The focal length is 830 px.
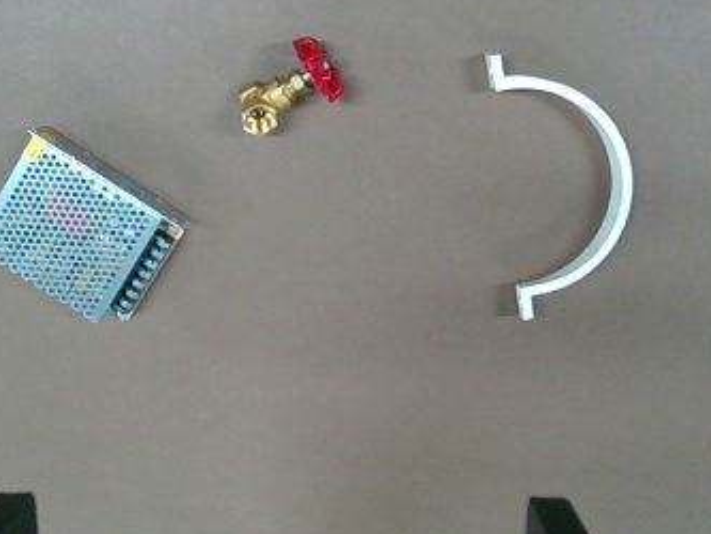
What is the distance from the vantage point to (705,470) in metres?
0.684

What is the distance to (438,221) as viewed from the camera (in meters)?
0.632

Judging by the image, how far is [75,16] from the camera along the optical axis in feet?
1.948

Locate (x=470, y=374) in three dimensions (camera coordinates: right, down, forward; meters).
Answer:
(0.091, 0.085, 0.663)

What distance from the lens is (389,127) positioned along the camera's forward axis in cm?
61.5

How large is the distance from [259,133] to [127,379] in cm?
23.0

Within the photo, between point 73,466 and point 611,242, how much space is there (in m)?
0.462

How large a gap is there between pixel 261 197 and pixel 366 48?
136mm

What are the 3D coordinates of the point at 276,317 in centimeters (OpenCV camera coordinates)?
(-6.2, 3.9, 65.0)

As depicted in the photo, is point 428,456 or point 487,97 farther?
point 428,456

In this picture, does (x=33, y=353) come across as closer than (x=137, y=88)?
No

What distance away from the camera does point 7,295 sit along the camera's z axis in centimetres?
64.5

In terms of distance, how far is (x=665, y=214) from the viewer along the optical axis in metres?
0.633

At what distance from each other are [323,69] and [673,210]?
0.288 m

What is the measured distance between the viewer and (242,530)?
694mm

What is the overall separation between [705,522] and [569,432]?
0.141 metres

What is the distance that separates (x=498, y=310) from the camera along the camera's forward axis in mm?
650

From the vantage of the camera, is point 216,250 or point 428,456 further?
point 428,456

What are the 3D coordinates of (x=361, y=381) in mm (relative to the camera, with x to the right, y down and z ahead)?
(4, 90, 664)

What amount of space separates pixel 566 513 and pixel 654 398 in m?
0.568

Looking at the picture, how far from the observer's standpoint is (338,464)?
2.233 feet
